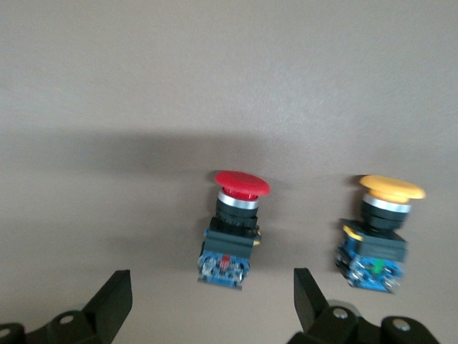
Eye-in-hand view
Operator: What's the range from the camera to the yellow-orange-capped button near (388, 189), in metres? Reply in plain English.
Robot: The camera is separated from the yellow-orange-capped button near (388, 189) by 0.180 metres.
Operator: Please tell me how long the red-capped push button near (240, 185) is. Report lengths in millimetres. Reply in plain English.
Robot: In the real world, the longest dimension of the red-capped push button near (240, 185) is about 36 millimetres.
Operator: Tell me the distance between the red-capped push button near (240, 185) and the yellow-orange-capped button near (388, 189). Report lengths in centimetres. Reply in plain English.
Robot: Between the red-capped push button near (240, 185) and the yellow-orange-capped button near (388, 189), the distance is 9.7 centimetres.
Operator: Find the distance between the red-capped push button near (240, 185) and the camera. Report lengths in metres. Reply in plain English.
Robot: The distance between the lens and the red-capped push button near (240, 185) is 0.179 metres.
